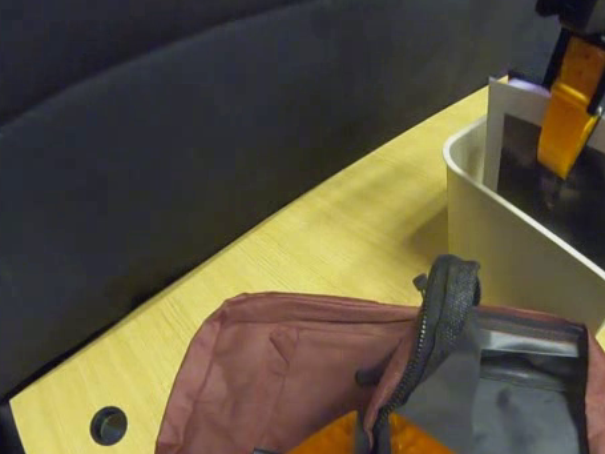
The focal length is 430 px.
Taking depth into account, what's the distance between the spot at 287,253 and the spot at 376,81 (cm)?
~27.5 cm
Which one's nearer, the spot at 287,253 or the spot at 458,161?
the spot at 458,161
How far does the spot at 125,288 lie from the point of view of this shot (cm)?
~46.9 cm
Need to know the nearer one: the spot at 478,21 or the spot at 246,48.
the spot at 246,48
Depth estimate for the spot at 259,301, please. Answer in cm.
~33.9 cm
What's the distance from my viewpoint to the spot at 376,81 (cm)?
~51.5 cm
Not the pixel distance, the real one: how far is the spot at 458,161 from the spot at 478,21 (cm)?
~38.9 cm
